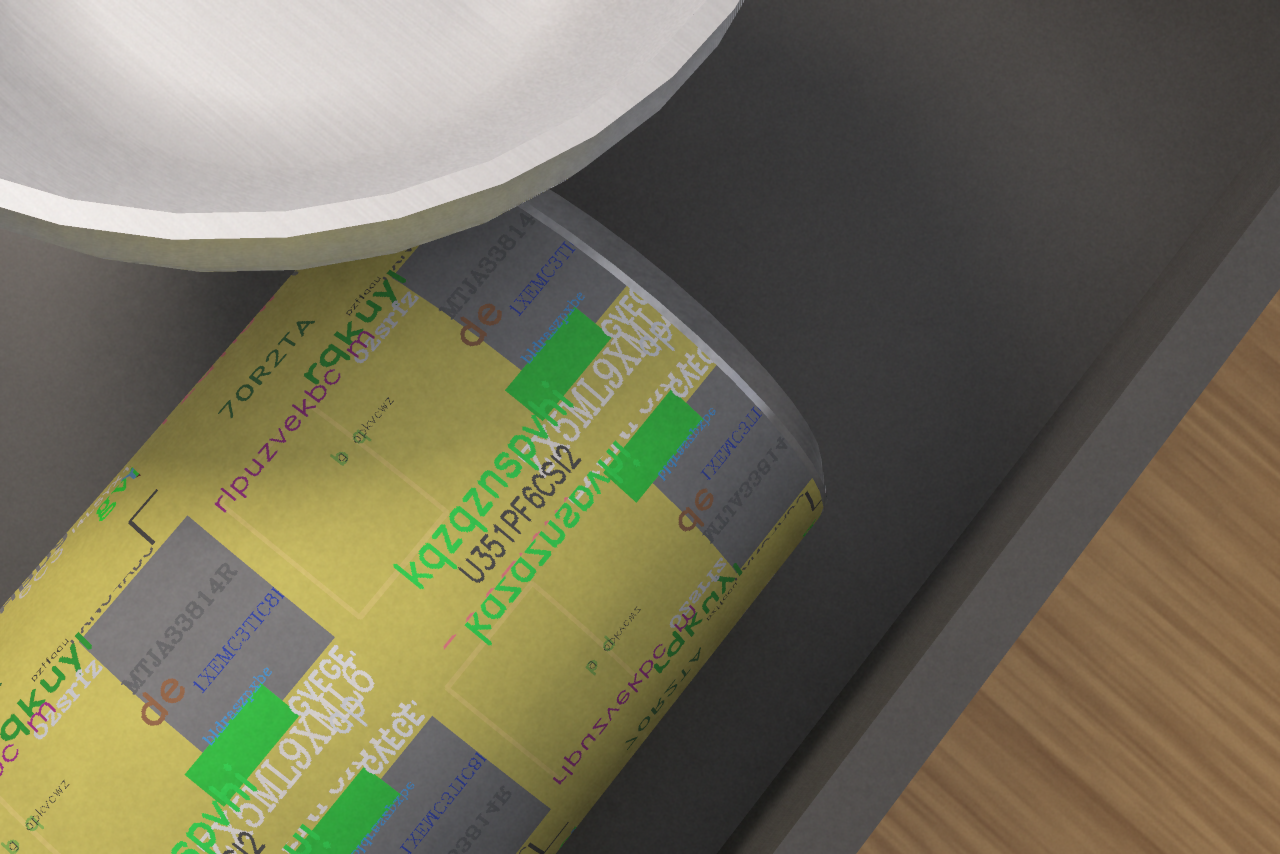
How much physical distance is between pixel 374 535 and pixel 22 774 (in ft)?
0.15

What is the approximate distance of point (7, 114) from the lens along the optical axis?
220 millimetres

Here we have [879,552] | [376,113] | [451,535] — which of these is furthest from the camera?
[879,552]

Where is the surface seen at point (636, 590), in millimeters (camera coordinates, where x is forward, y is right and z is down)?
(215, 0, 19)

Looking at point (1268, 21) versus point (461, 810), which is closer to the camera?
point (461, 810)

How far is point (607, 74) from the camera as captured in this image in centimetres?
22.1

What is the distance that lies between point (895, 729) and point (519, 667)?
0.04 m

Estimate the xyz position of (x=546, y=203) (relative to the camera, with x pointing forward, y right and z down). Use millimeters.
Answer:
(217, -11, -26)

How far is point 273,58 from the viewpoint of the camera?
0.23 m

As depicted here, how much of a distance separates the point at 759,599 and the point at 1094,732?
5.5 centimetres

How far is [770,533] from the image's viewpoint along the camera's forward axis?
0.23 metres

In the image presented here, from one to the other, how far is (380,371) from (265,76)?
0.04 meters

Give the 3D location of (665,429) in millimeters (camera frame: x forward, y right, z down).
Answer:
(213, 3, 0)

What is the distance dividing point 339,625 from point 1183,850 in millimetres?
142

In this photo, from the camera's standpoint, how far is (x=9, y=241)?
287mm

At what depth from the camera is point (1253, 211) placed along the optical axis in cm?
22.5

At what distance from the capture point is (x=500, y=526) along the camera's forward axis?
207mm

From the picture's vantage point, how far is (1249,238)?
21.7 cm

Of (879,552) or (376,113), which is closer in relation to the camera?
(376,113)

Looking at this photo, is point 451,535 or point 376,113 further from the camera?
point 376,113

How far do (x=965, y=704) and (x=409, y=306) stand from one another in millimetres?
78

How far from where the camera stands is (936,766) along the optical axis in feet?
0.91

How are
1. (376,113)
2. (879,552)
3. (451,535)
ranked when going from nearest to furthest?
(451,535), (376,113), (879,552)
